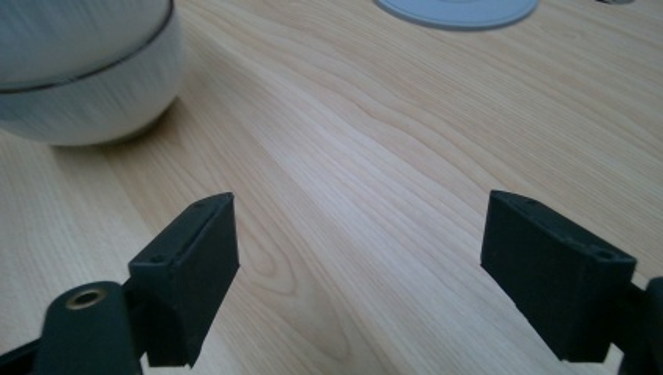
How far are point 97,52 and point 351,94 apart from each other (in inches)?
5.72

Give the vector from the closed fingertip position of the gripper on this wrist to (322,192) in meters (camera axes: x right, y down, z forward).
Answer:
(-0.013, -0.003, 0.075)

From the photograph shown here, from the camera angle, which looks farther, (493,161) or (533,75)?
(533,75)

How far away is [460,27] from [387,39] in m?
0.063

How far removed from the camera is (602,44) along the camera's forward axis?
0.270 m

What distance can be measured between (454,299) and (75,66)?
192 mm

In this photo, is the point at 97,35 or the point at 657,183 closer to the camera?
the point at 97,35

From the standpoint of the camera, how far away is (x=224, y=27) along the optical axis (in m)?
0.285

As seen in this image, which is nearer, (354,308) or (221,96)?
(354,308)

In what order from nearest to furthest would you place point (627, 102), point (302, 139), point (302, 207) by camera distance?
point (302, 207)
point (302, 139)
point (627, 102)

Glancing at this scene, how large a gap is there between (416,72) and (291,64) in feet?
0.305

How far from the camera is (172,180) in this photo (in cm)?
19.2

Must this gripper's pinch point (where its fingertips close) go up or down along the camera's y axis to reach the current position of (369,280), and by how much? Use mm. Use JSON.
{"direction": "down", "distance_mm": 37}

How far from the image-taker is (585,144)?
8.20 inches

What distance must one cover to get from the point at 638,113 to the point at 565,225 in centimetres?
22.3

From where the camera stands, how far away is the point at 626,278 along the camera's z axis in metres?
0.062

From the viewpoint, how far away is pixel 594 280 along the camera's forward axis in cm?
6.3

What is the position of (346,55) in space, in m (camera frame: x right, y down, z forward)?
(0.012, -0.102, 0.262)

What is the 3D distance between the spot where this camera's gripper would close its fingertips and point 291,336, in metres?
0.072

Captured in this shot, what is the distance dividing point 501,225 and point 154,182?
17.8 centimetres

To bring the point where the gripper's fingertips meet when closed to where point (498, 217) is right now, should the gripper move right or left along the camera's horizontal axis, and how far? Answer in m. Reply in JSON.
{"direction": "right", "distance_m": 0.035}

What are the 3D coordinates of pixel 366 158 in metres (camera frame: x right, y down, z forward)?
(0.021, -0.017, 0.202)

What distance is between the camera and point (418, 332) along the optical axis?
0.147 m

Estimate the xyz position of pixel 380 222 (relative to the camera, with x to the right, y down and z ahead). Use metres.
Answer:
(0.026, 0.018, 0.177)

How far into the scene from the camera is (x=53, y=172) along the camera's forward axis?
0.195 m

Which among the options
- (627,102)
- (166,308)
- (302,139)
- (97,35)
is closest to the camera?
(166,308)

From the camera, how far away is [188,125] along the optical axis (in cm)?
21.7
